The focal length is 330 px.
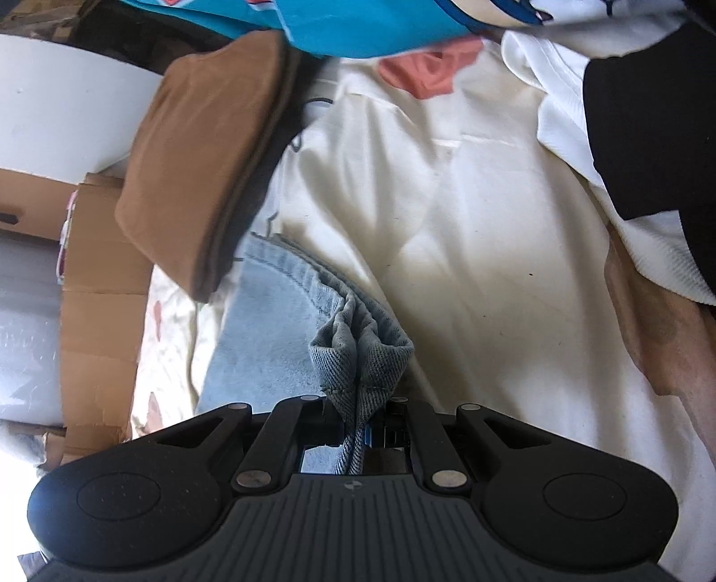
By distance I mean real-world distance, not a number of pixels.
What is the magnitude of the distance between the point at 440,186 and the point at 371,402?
0.421ft

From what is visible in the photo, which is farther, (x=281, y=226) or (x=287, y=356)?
(x=281, y=226)

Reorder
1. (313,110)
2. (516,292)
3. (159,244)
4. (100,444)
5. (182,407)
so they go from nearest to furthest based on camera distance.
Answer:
(516,292) → (313,110) → (159,244) → (182,407) → (100,444)

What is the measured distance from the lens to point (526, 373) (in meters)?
0.125

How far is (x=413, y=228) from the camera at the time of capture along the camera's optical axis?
187 mm

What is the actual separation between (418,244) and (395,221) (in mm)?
26

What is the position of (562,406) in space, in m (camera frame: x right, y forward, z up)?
(0.086, 0.111, -0.043)

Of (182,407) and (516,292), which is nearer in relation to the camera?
(516,292)

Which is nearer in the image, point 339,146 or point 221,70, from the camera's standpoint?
point 339,146

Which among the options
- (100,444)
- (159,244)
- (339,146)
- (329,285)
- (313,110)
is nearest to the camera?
(329,285)

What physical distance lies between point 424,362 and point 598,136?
0.137 metres

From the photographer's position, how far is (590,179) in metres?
0.112

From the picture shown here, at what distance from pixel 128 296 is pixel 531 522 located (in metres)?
0.771

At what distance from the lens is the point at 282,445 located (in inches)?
2.66

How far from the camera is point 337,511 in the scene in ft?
0.157

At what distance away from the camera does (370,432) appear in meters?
0.099

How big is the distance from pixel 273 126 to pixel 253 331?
0.177m

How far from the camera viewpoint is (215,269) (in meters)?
0.297

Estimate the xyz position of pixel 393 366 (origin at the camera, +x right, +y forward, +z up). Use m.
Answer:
(0.013, 0.103, -0.021)

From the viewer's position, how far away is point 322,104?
0.846 feet

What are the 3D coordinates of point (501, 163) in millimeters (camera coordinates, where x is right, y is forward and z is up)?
(69, 133, 64)

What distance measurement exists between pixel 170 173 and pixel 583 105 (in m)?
0.360

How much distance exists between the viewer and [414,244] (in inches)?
7.18
